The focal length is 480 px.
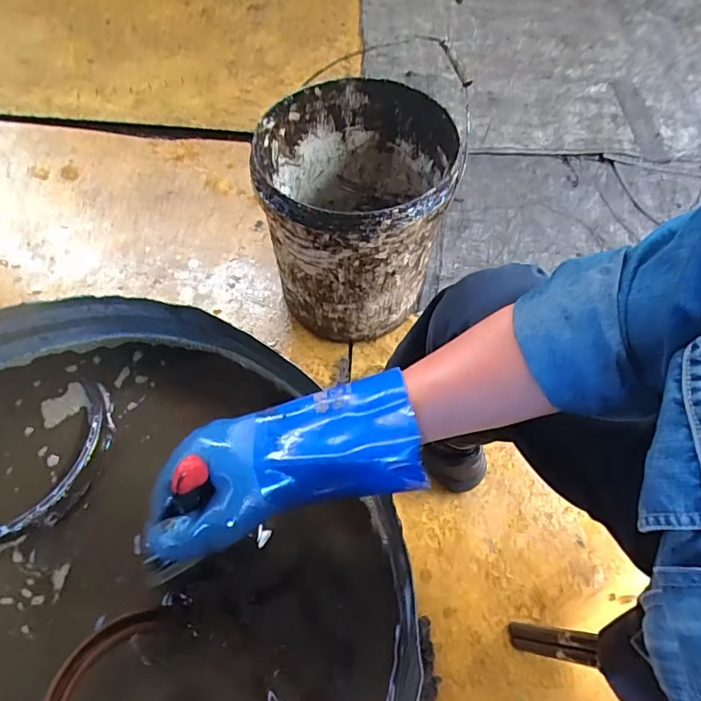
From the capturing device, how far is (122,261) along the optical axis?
96.1 centimetres

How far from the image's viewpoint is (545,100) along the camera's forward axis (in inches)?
41.68

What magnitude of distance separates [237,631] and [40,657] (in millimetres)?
166

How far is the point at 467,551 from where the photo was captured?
74.1 cm

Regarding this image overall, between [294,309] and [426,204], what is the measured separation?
328 mm

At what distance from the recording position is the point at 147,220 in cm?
101.0

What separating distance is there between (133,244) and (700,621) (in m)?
1.027

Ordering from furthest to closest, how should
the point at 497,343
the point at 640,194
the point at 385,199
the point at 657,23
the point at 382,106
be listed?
the point at 657,23
the point at 640,194
the point at 385,199
the point at 382,106
the point at 497,343

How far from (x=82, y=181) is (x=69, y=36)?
22.03 inches

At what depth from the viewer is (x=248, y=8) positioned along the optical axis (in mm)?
1288

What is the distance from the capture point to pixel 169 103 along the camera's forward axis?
1122 millimetres

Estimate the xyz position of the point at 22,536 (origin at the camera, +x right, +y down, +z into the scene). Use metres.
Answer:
(-0.309, 0.175, 0.455)

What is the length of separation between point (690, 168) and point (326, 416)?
1.165m

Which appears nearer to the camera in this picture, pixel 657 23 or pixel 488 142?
pixel 488 142

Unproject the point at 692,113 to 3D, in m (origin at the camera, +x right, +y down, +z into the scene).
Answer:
(0.815, -0.563, 1.151)

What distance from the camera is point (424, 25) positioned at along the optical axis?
1116mm

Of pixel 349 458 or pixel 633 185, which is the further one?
pixel 633 185

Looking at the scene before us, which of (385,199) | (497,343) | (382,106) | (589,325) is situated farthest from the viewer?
(385,199)

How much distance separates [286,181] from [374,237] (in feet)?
0.859

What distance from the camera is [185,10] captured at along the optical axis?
4.337 ft

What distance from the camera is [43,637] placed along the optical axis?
420 millimetres

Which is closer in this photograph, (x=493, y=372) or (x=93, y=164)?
(x=493, y=372)

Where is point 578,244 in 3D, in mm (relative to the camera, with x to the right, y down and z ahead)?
(451, -210, 956)
